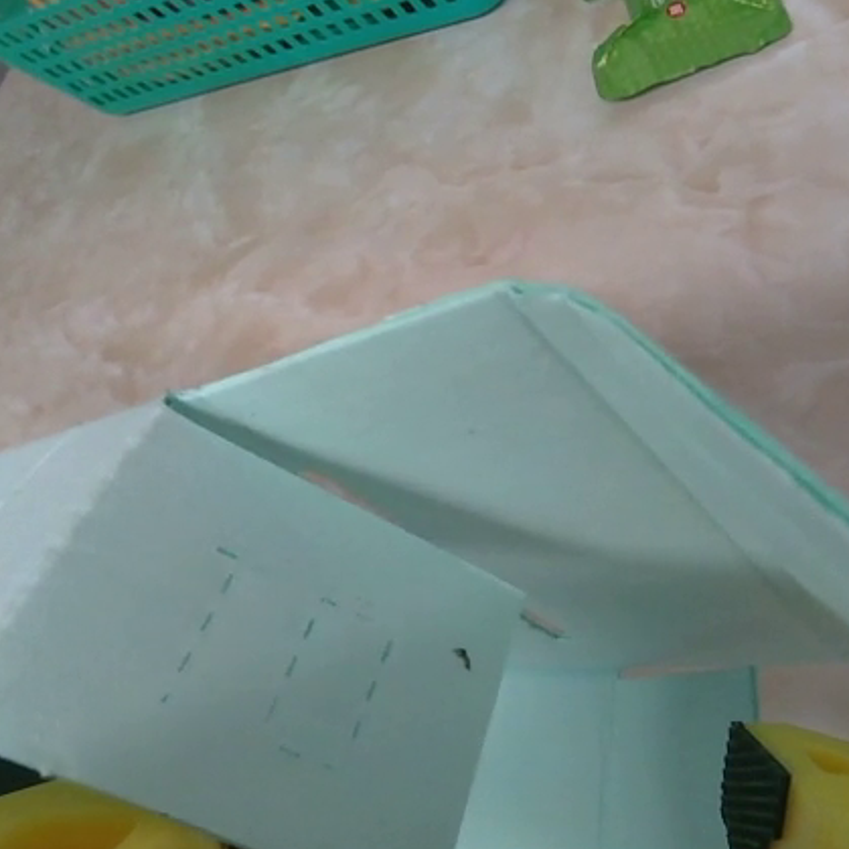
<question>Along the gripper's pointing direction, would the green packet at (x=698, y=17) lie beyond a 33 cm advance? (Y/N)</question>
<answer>N</answer>
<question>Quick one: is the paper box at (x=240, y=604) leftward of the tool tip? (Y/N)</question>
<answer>Y</answer>
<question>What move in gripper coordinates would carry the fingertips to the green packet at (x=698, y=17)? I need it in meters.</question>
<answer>right by 0.070 m / up by 0.093 m / forward by 0.256 m</answer>
